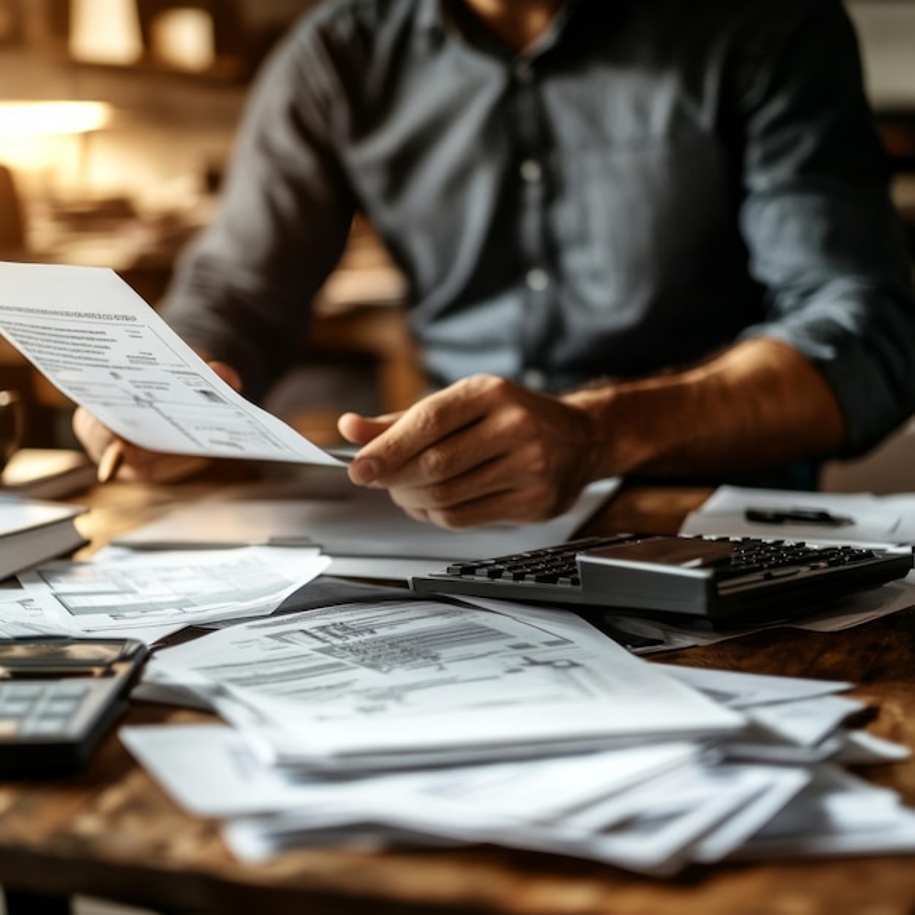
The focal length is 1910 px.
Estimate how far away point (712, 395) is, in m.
1.28
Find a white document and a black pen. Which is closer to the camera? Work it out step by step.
White document: at (439, 683), depth ~ 87.9 cm
Black pen: at (798, 518), depth ~ 117.4 cm
Compare the depths: 87.9 < 117.4
Closer: white document
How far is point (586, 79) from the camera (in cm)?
162.7
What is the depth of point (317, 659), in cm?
91.5
